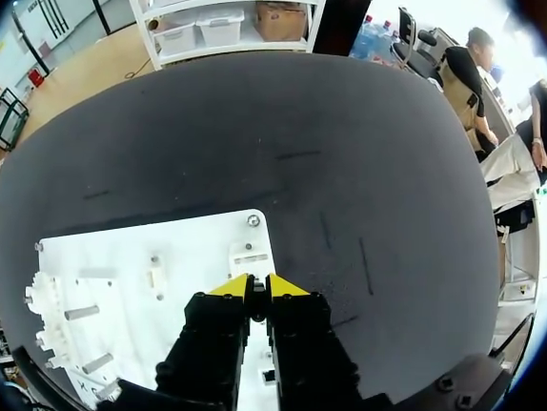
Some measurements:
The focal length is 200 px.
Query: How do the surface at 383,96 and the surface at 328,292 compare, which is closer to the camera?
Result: the surface at 328,292
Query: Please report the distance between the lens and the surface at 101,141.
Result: about 16.7 cm
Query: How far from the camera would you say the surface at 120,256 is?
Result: about 13.5 cm
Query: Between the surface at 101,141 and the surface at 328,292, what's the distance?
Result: about 29.3 cm
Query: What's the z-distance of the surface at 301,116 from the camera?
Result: about 19.8 cm
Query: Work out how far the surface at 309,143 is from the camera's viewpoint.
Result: about 19.0 cm
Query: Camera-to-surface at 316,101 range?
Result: about 20.7 cm
